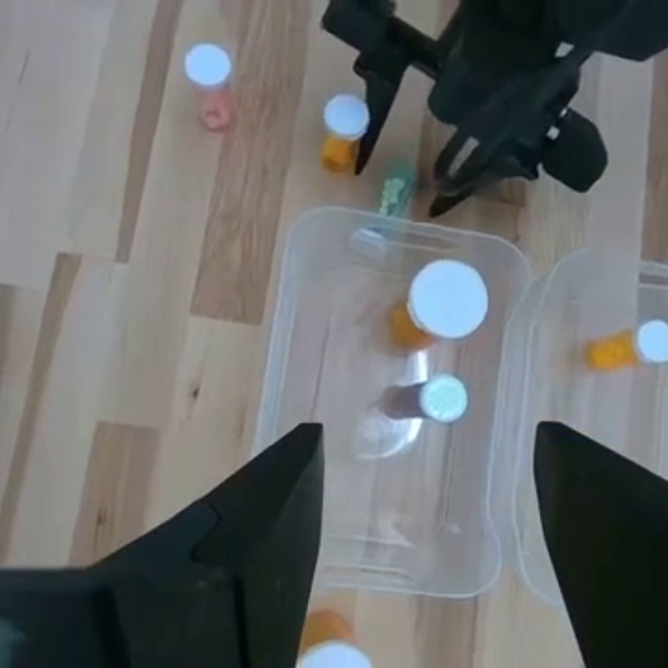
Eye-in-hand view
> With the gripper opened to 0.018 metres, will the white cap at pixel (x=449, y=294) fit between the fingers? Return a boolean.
false
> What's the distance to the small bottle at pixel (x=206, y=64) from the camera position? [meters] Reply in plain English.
Close to 0.34 metres.
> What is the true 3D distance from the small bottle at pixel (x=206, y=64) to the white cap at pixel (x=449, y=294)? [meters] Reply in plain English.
Close to 0.19 metres.
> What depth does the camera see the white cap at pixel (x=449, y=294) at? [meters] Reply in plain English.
Around 0.34 metres.
